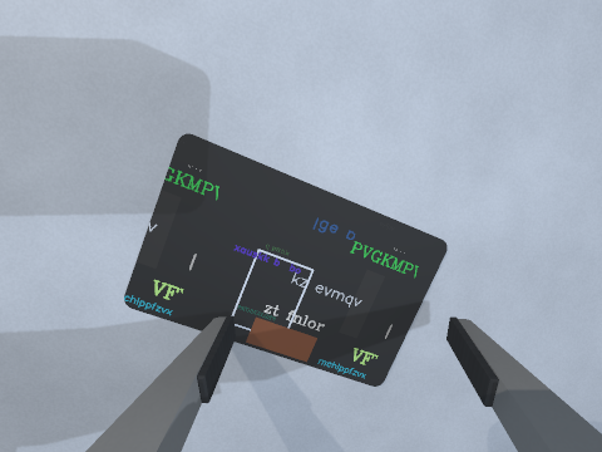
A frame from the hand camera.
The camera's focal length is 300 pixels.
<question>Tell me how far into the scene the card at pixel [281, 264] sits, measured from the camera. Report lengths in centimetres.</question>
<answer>It's 9.0 centimetres away.</answer>
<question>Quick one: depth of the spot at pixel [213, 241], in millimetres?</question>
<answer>I'd estimate 88 millimetres.</answer>
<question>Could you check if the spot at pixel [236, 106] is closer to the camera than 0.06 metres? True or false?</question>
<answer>False.</answer>
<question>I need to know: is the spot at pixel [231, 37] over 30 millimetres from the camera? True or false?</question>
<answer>True.</answer>
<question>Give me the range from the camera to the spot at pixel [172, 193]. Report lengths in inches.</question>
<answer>It's 3.4 inches away.</answer>
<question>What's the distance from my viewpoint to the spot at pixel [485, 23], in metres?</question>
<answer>The depth is 0.081 metres.</answer>
